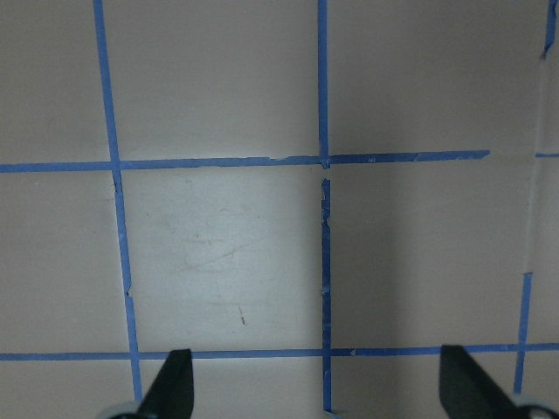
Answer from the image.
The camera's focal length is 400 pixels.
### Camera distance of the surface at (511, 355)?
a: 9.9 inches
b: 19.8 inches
b

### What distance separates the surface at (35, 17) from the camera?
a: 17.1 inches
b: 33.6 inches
a

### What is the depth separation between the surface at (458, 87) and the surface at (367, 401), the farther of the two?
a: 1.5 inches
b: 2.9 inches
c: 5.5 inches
b

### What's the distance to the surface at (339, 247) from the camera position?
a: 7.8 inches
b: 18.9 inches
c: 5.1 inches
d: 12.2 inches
b

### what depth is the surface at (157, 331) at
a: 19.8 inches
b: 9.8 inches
a

